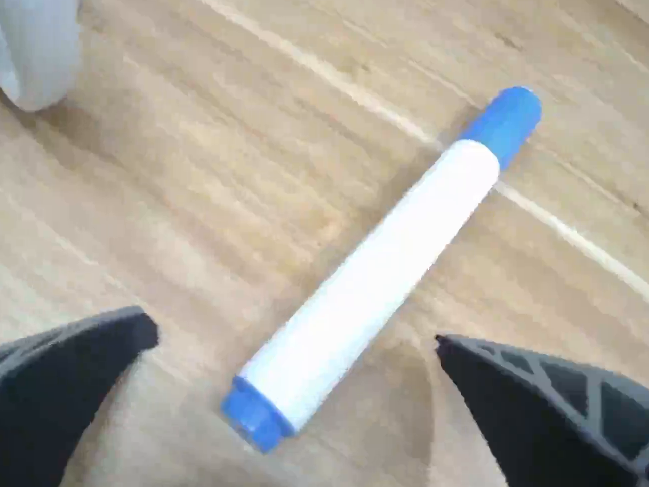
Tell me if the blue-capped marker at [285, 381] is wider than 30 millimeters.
no
